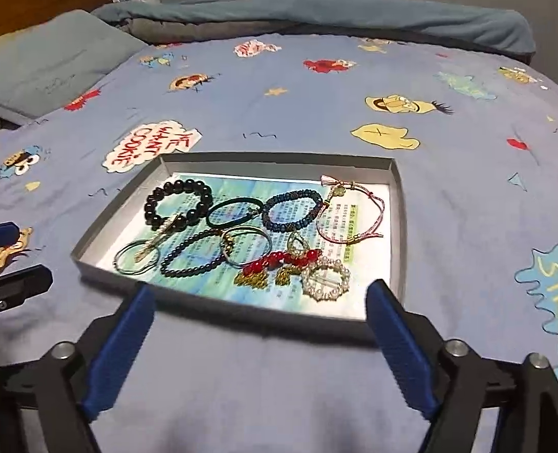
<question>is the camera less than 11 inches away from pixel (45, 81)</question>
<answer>nope</answer>
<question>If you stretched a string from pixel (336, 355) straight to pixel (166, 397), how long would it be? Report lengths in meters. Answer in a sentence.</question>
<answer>The Euclidean distance from pixel (336, 355) to pixel (166, 397) measures 0.123 meters.</answer>
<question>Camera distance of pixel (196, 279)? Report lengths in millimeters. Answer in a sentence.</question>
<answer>Relative to the camera, pixel (196, 279) sits at a depth of 271 millimeters.</answer>
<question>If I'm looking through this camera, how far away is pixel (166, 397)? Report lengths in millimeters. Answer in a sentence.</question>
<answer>In camera coordinates, pixel (166, 397) has a depth of 190 millimeters.</answer>
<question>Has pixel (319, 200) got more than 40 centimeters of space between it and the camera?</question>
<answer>nope</answer>
